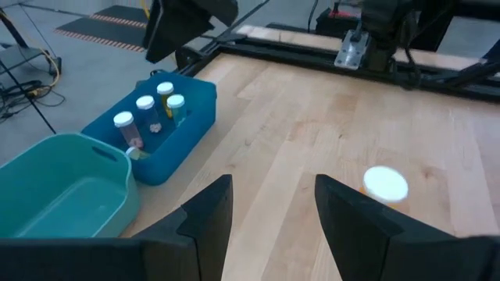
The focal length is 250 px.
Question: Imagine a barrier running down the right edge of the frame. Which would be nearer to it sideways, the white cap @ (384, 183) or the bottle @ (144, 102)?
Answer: the white cap

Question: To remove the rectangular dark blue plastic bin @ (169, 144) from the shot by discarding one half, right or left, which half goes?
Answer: left

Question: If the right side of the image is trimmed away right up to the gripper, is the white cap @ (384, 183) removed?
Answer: yes

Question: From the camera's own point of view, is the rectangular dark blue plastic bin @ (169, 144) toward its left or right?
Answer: left

